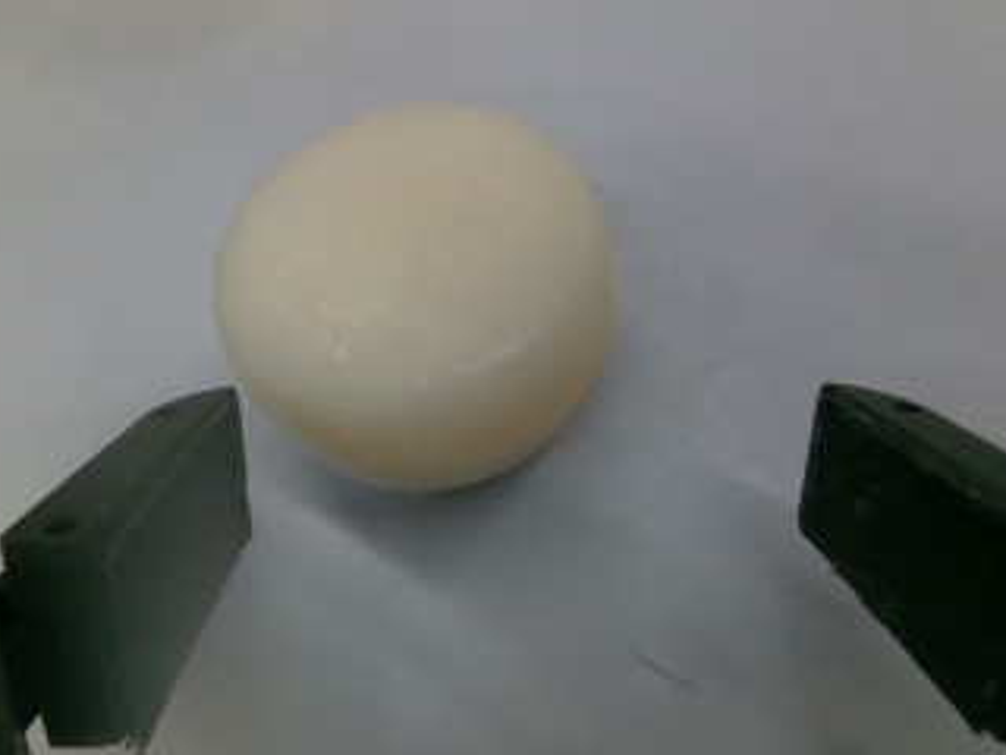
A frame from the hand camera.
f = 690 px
the cream-coloured ball real width	63 millimetres
distance from camera to the cream-coloured ball	105 millimetres
